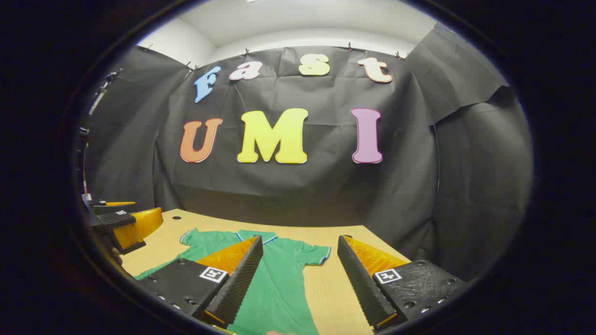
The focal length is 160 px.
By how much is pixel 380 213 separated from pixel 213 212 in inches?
35.24

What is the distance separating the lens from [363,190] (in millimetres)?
688

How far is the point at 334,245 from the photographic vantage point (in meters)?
0.520

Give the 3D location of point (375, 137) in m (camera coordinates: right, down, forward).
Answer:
(0.369, -0.168, 0.664)

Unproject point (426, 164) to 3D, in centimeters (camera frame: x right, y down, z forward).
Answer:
(68.7, -2.4, 61.0)

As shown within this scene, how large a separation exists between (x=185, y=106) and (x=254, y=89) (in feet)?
1.885

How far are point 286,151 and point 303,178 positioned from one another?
0.165m

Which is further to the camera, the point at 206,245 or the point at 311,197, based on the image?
the point at 311,197

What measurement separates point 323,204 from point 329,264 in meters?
0.355

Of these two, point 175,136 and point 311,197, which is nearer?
point 311,197

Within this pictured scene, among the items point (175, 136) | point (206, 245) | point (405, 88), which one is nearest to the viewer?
point (206, 245)

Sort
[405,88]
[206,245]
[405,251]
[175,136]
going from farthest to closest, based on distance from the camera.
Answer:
1. [175,136]
2. [405,88]
3. [405,251]
4. [206,245]

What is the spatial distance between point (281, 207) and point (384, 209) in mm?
515

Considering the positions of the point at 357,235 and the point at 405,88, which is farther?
the point at 405,88

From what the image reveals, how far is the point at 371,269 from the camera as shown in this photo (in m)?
0.073

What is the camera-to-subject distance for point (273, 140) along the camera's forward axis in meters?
0.737

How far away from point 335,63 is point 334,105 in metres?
0.419

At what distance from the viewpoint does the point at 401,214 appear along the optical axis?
61.8cm

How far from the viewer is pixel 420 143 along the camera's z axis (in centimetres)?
62.9

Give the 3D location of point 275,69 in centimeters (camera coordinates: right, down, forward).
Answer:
(-15.4, -74.4, 82.1)

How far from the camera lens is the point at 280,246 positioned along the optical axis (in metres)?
0.491

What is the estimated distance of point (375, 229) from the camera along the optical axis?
66.6 centimetres

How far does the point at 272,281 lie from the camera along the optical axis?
29.5cm
